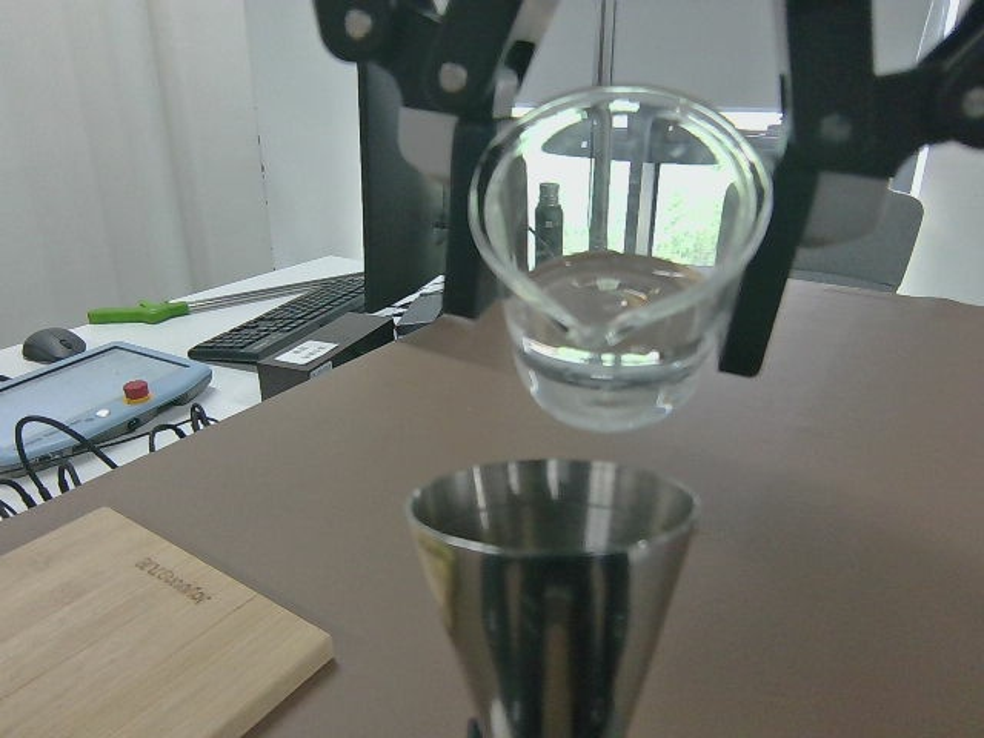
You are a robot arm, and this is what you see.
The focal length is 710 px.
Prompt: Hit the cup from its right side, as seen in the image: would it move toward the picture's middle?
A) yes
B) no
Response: A

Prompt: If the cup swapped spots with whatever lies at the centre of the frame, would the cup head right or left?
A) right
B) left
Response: B

